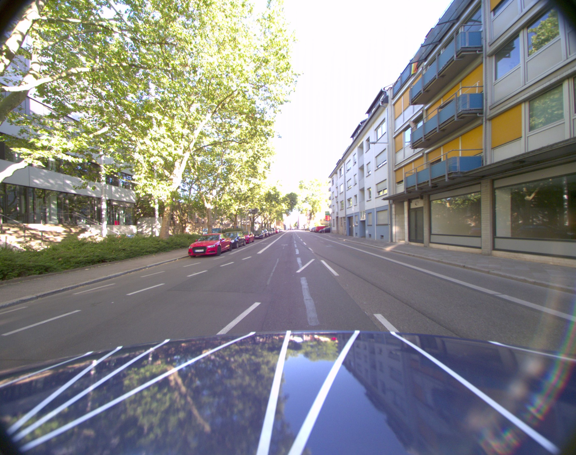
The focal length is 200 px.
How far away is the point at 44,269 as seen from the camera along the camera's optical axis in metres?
7.14

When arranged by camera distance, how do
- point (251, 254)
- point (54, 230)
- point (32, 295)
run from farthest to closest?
point (54, 230) → point (251, 254) → point (32, 295)

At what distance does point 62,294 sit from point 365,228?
2611 centimetres

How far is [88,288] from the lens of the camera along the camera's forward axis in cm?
657

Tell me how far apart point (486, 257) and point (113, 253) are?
17.9 metres

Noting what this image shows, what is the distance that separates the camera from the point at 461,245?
34.5ft

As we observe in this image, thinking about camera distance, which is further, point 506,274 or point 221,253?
point 221,253

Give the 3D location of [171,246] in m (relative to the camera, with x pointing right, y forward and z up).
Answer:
(-8.42, 14.51, -1.22)

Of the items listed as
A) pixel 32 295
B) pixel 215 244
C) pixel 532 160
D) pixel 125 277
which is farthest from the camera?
pixel 215 244

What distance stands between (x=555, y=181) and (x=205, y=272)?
1288cm

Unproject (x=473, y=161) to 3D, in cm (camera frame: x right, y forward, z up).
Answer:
(825, 904, 303)

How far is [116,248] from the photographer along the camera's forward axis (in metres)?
10.9

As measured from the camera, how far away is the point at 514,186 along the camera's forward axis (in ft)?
26.1

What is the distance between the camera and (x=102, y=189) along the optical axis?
18972mm

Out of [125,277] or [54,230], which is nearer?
[125,277]

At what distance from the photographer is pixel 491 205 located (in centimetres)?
881

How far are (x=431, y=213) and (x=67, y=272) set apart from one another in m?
18.4

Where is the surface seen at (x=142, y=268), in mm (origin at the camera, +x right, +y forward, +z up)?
(-6770, 9311, -1790)

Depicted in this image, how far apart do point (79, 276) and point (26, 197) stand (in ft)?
58.0

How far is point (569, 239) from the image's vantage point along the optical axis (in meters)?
12.7

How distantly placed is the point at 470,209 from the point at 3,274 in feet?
69.7

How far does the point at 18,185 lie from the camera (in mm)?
15917

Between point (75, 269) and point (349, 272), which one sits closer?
point (349, 272)
